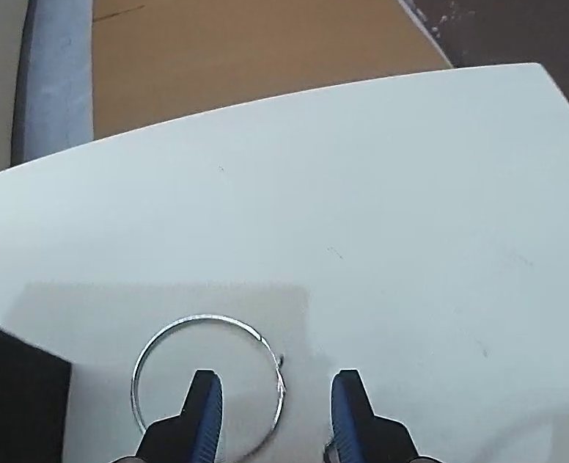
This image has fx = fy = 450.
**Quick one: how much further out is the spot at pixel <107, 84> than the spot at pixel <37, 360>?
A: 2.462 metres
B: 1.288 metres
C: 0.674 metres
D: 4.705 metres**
C

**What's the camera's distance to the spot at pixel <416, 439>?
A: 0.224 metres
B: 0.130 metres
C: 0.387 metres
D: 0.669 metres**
B

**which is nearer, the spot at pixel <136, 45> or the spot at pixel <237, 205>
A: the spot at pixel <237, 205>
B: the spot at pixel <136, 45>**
A

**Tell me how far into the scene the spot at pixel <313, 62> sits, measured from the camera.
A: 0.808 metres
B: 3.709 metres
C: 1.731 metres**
A

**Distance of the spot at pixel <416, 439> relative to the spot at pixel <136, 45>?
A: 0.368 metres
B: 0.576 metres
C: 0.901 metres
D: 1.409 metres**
C

